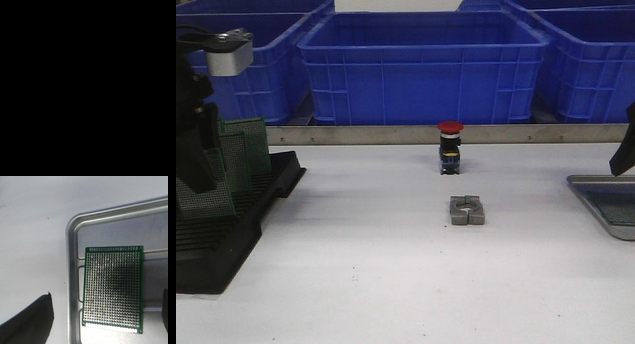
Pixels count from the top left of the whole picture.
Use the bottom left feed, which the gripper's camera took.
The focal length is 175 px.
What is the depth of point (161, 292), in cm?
16.1
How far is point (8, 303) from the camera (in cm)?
21.8
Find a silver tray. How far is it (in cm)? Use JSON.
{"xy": [71, 283], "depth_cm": 18.7}
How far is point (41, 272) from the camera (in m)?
0.209
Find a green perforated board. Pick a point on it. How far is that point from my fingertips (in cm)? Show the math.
Where the fingertips would meet: at (108, 305), depth: about 11.7 cm
Green perforated board: at (113, 289), depth: about 17.3 cm
Ahead = object depth - fingertip depth = 17.3 - 11.7 = 5.6 cm
Right of the fingertips: about 0.6 cm
Down from the fingertips: about -0.1 cm
Distance = sqrt(ahead^2 + right^2 + down^2) = sqrt(5.6^2 + 0.6^2 + (-0.1)^2) = 5.6 cm
